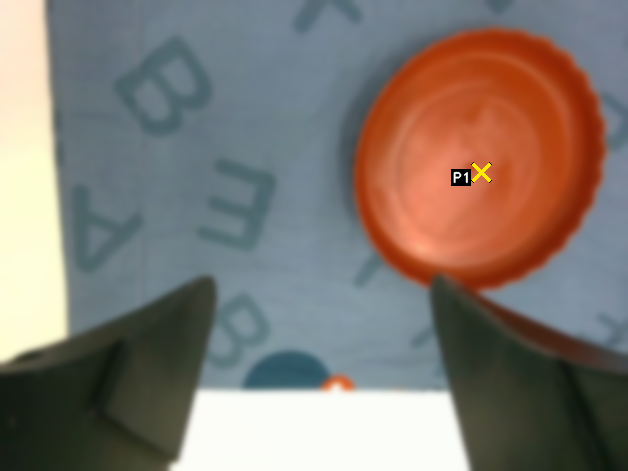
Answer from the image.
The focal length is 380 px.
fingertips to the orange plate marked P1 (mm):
182
